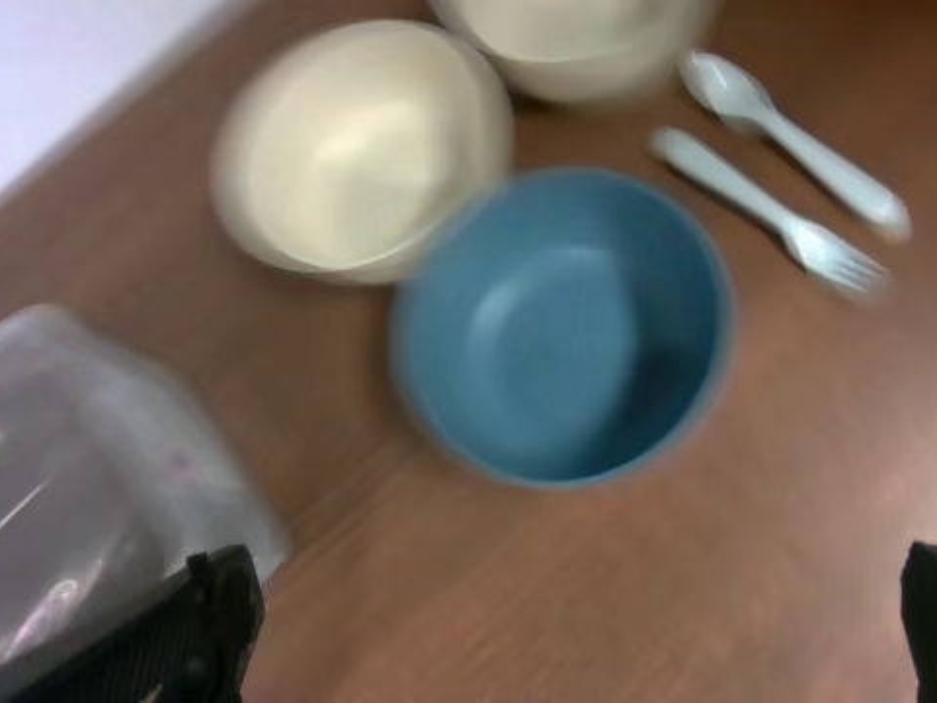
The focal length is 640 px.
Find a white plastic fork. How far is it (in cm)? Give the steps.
Location: (832, 260)
Edge pixels: (652, 137), (878, 291)
Span in the image = sqrt((878 - 652)**2 + (291 - 137)**2) = 273 px
Real span ~ 16.2 cm
Depth = focal length * real span / span in the image = 640 * 16.2 / 273 = 38.0 cm
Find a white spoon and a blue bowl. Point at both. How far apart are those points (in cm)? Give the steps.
White spoon: pixel (729, 90), depth ~ 39.0 cm
Blue bowl: pixel (563, 321), depth ~ 37.2 cm
Offset across the image ~ 17.6 cm
Depth offset = 39.0 - 37.2 = 1.8 cm
Total distance = sqrt(offset across the image**2 + depth offset**2) = sqrt(17.6**2 + 1.8**2) = 17.7 cm
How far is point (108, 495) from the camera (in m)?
0.399
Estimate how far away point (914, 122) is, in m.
0.372
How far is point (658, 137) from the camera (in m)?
0.397
